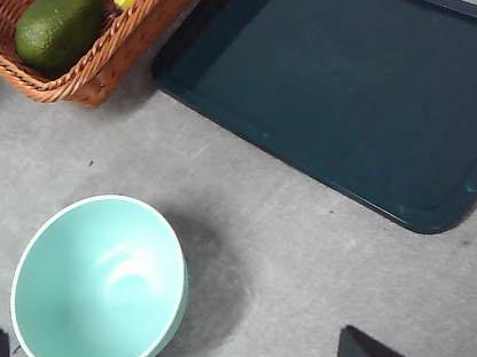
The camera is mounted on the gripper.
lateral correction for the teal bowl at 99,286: Left
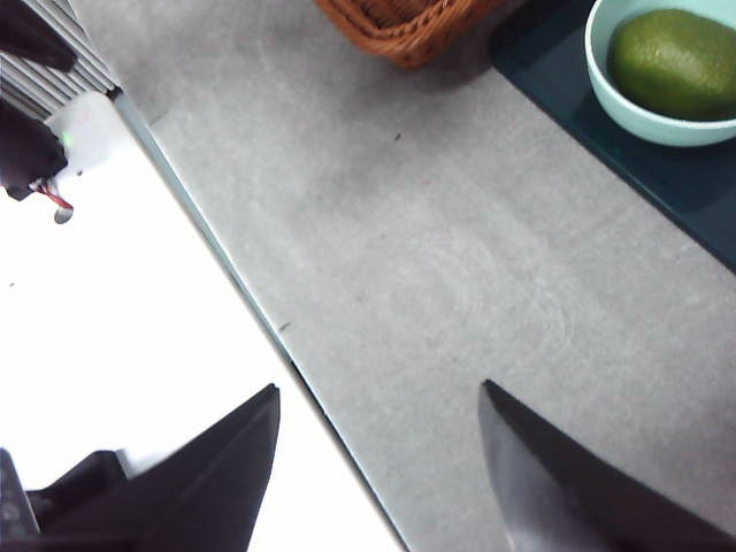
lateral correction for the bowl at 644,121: Right
